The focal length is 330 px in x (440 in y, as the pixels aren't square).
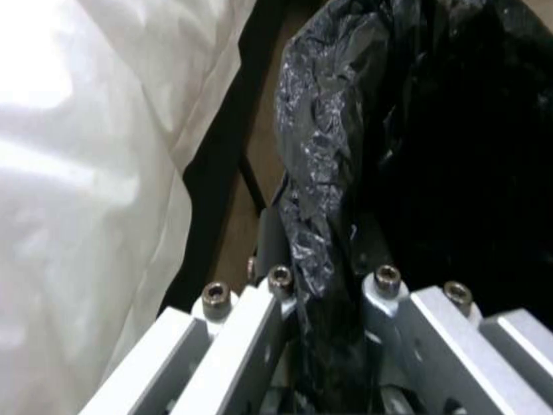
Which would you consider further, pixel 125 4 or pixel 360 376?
pixel 125 4

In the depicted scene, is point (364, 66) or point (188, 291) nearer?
point (364, 66)

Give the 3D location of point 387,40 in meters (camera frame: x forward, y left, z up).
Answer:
(0.127, -0.044, 0.050)

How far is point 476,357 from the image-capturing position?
6.7 centimetres

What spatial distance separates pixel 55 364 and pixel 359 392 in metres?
0.23

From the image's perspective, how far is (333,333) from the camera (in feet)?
0.30

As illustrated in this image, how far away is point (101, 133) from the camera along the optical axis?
260mm

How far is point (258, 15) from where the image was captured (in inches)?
28.33

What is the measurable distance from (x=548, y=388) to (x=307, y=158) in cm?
7.4

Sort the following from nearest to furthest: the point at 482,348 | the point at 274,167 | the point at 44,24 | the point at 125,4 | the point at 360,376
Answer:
the point at 482,348
the point at 360,376
the point at 44,24
the point at 125,4
the point at 274,167

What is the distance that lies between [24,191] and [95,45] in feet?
0.35

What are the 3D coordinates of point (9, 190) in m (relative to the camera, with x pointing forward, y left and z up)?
(0.211, 0.172, 0.008)

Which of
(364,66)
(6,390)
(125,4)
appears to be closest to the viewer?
(364,66)

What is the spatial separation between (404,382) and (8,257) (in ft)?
0.78

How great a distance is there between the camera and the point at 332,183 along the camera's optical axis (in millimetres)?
102

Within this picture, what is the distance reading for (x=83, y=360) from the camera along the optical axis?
9.96 inches

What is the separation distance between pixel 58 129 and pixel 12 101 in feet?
0.09

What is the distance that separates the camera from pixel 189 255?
0.47m

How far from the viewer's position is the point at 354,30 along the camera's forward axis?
127 mm

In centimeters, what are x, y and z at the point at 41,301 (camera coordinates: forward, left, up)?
(22.4, 16.1, -4.8)

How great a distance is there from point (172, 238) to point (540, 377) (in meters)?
0.32

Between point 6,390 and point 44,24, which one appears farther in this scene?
point 44,24

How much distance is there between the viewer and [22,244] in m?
0.21
